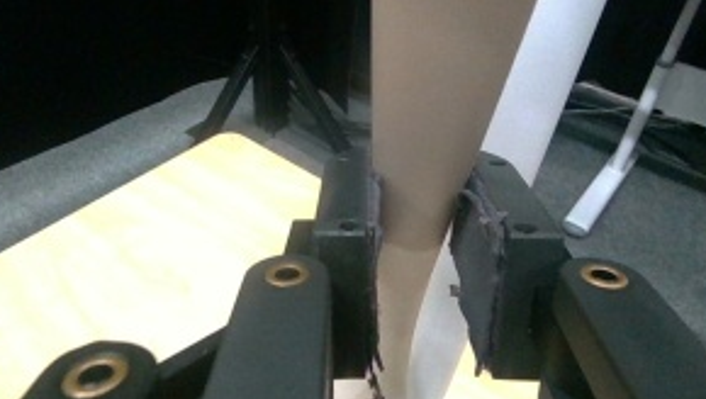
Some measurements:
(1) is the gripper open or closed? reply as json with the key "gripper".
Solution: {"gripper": "open"}
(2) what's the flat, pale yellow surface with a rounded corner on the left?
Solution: it looks like a light wood tabletop.
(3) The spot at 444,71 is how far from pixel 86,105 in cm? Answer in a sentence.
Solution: Going straight from pixel 86,105 to the spot at 444,71 covers 128.1 cm.
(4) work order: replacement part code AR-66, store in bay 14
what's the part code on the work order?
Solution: the part code is AR-66.
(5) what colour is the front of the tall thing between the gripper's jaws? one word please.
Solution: brown
